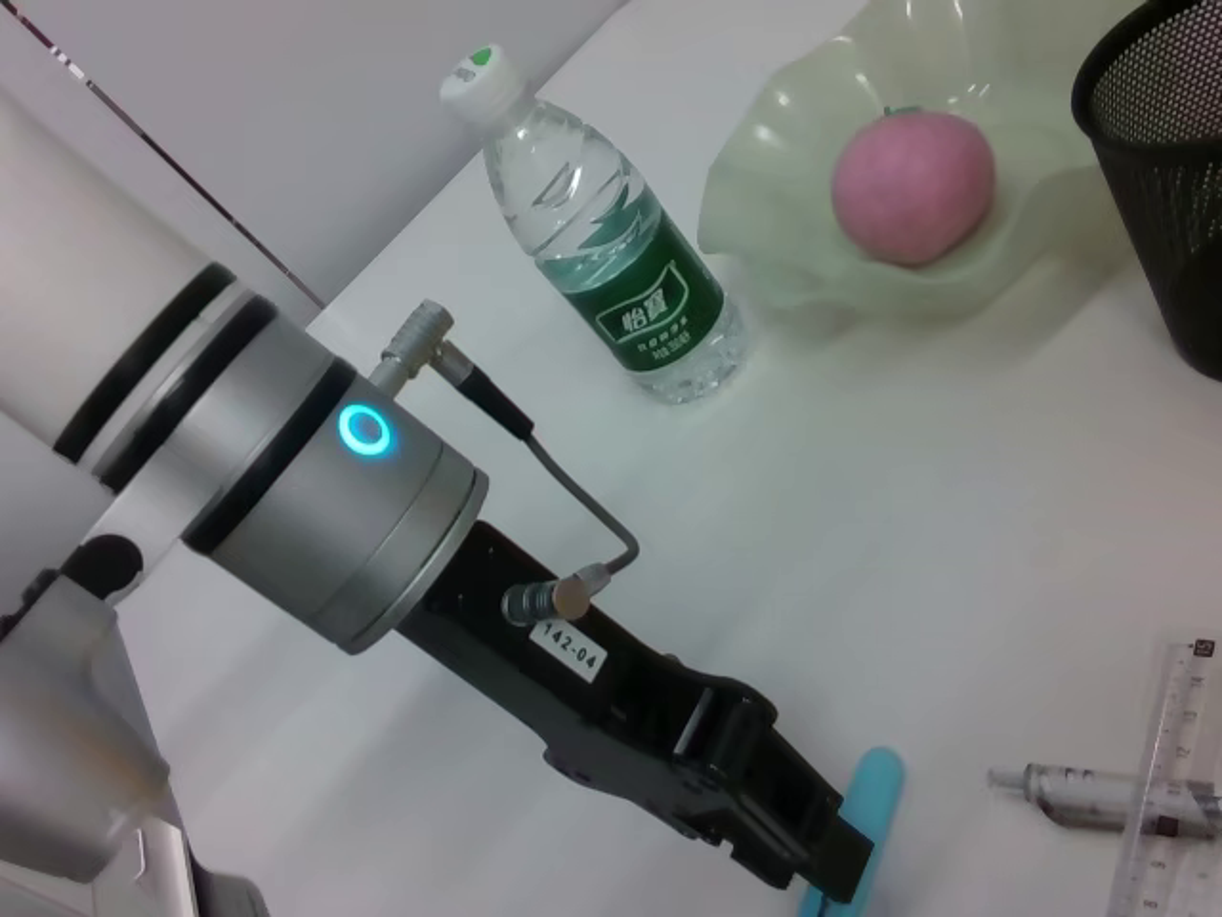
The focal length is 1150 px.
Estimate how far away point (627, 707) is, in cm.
28.0
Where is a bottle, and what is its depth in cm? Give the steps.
Position in the image: (602, 251)
Edge pixels: (461, 61), (720, 385)
Size in the image = √((720 - 461)² + (385 - 61)²) = 415 px
True size ≈ 18.0 cm
Depth = focal length · true size / size in the image = 1150 · 18.0 / 415 = 49.9 cm
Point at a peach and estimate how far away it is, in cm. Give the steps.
Position in the image: (915, 186)
Edge pixels: (860, 130), (968, 238)
Size in the image = √((968 - 860)² + (238 - 130)²) = 153 px
True size ≈ 6.4 cm
Depth = focal length · true size / size in the image = 1150 · 6.4 / 153 = 48.1 cm
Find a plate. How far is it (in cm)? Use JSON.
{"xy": [764, 213], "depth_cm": 54.0}
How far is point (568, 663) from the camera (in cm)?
27.6
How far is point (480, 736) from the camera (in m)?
0.482
